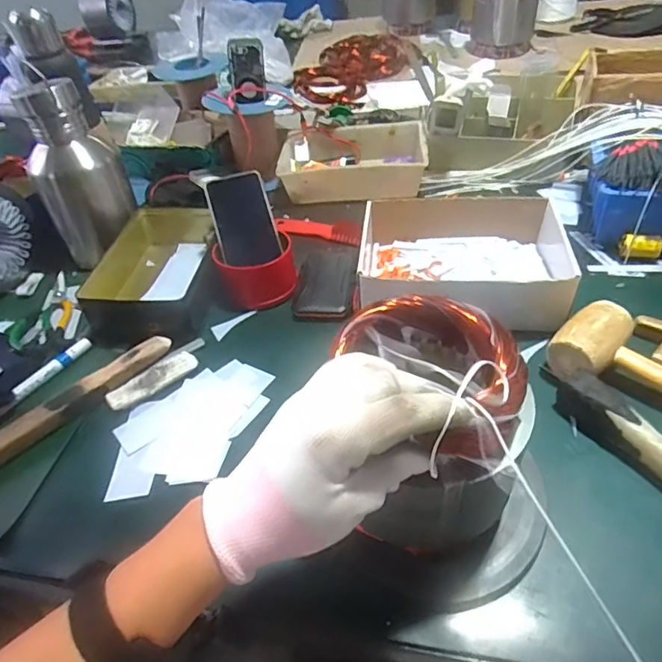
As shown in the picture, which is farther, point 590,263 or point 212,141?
point 212,141

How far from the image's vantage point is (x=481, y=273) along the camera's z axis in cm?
67.1

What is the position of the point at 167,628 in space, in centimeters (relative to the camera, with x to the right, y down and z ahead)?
(-8.9, 16.2, 28.0)

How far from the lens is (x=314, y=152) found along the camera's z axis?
0.971 meters

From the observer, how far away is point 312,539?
0.288m

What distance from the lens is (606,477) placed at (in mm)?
462

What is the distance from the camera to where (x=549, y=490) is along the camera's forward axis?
44.6 cm

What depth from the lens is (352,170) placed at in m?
0.841

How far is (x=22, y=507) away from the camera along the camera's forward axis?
19.18 inches

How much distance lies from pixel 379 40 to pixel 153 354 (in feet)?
3.881

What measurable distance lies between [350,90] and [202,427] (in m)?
1.032

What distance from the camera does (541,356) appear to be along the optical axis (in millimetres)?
569

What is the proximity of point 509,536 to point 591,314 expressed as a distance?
25.5 cm

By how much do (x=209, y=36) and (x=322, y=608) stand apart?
1361mm

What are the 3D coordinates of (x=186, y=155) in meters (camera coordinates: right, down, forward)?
(-0.268, -0.326, 0.949)

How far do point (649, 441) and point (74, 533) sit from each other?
0.524 m

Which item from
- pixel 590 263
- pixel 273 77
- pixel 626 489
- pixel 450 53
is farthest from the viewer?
pixel 450 53

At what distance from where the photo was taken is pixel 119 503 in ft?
1.599

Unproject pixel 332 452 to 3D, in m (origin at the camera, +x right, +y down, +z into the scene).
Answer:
(0.001, 0.064, 0.270)

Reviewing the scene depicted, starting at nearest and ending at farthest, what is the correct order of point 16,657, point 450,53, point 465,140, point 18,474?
1. point 16,657
2. point 18,474
3. point 465,140
4. point 450,53

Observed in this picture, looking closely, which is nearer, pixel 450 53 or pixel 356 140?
pixel 356 140

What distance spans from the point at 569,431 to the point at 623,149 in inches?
18.09

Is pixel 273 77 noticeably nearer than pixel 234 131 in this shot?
No
